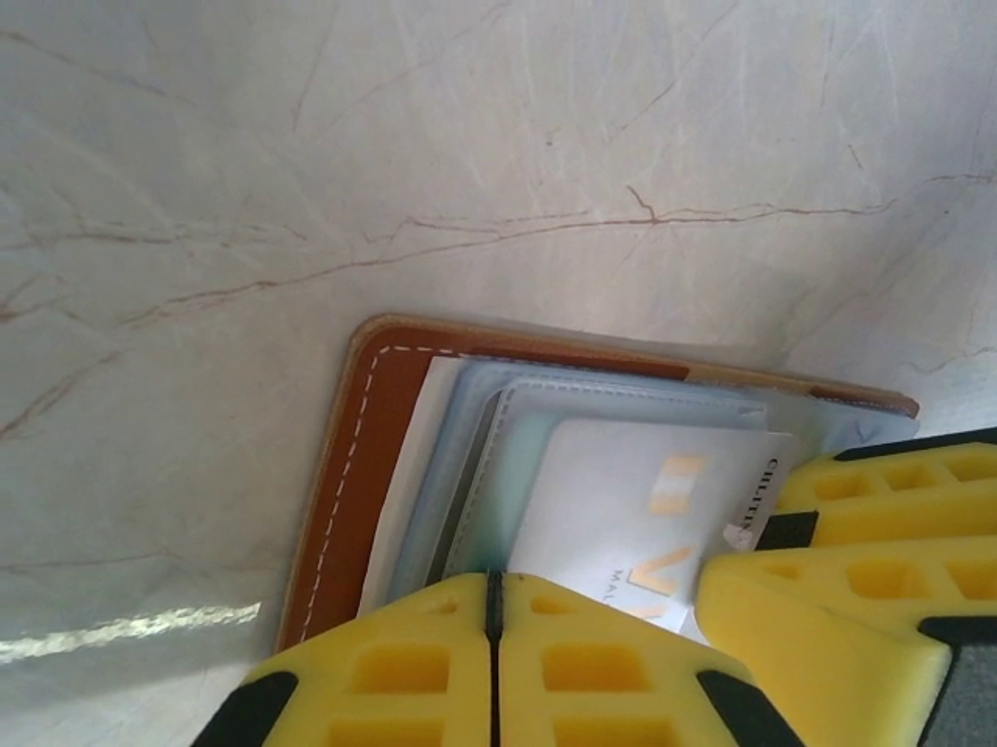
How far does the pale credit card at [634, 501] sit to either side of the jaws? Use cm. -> Around 2.2 cm to the right.
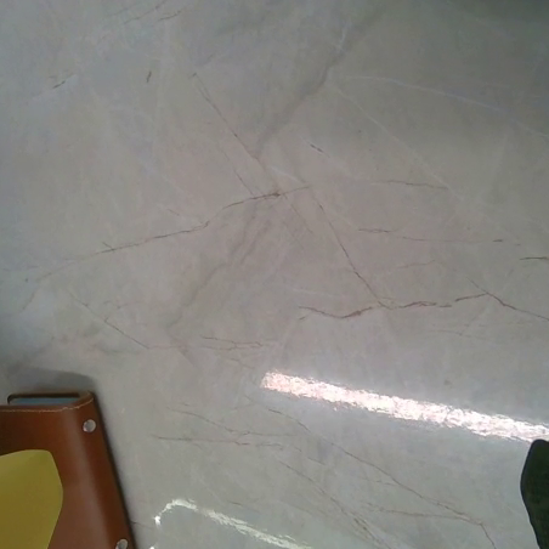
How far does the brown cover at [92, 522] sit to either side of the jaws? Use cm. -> Around 10.9 cm to the left.
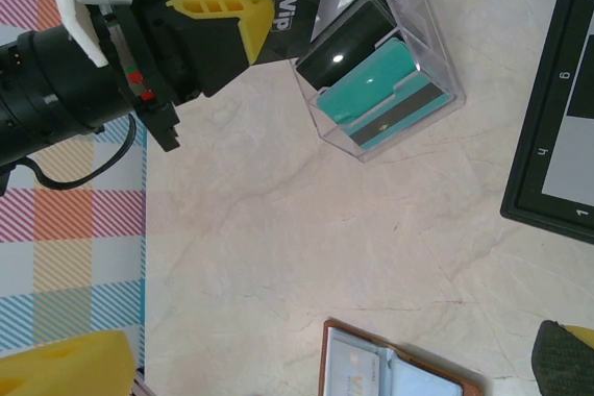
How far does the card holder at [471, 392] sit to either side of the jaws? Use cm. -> Around 9.4 cm to the right.
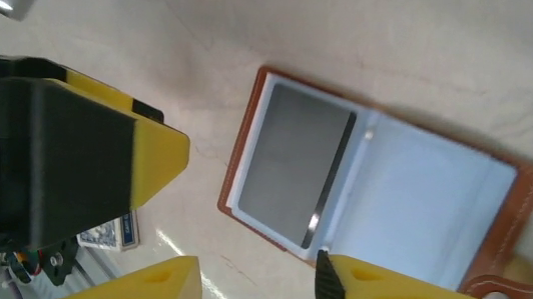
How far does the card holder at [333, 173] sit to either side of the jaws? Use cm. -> Around 4.1 cm to the right.
